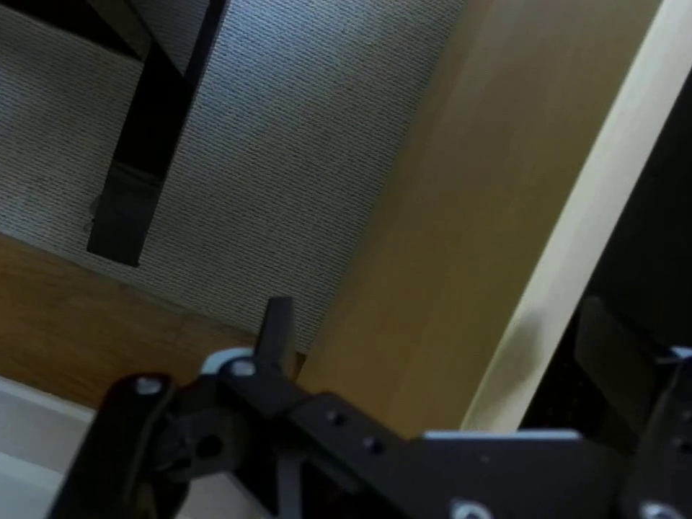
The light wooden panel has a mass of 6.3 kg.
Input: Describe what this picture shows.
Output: A black gripper is seen from above near a light wooden panel, with a textured grey floor covering, a dark leg-like piece and a strip of brown wood beyond it.
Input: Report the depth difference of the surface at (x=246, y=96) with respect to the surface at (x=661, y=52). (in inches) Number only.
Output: 25.9
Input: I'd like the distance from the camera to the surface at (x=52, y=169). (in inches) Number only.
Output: 31.9
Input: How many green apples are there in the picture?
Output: None.
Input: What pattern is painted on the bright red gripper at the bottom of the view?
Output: The gripper at the bottom is black, not bright red.
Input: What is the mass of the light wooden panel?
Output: The light wooden panel has a mass of 6.3 kg.
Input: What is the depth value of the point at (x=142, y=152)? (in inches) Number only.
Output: 27.9
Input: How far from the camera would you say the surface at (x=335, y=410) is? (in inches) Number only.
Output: 3.7
